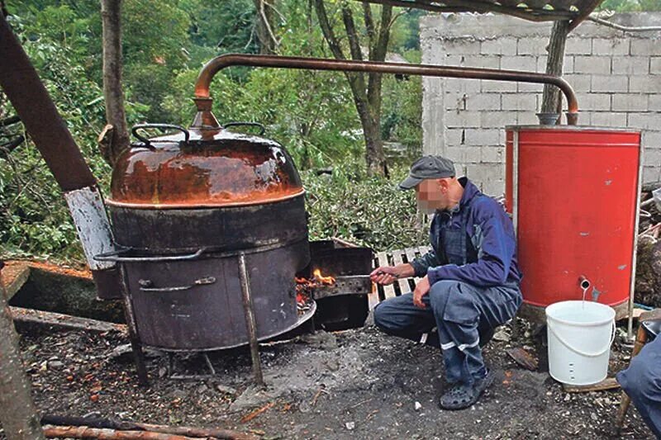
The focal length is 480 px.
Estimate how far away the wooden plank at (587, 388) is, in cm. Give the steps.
Edge pixels: (564, 390), (617, 382)
True span ~ 32.2 cm
Apparent span = sqrt((617 - 564)**2 + (390 - 382)**2) = 54 px
Distance from the camera = focal length * true span / apparent span = 480 * 32.2 / 54 = 286.2 cm
